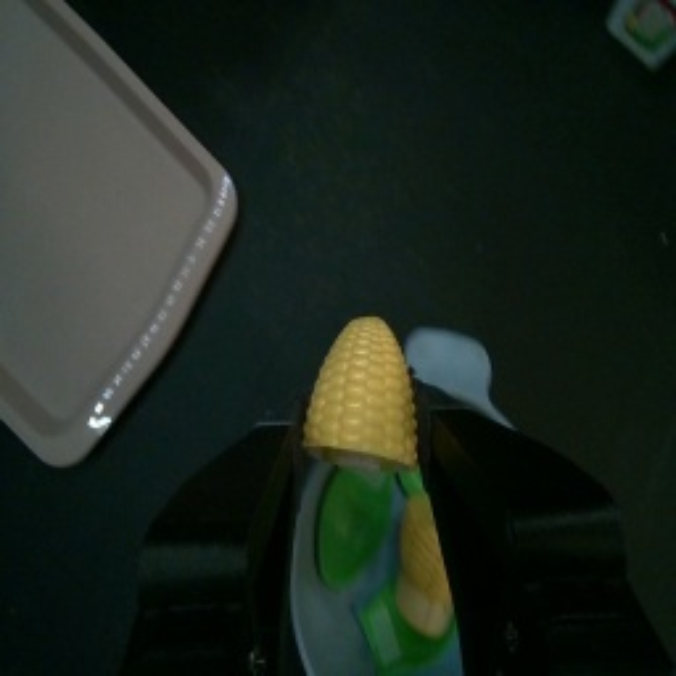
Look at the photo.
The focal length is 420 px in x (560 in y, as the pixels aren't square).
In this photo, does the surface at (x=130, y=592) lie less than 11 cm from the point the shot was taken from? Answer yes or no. No
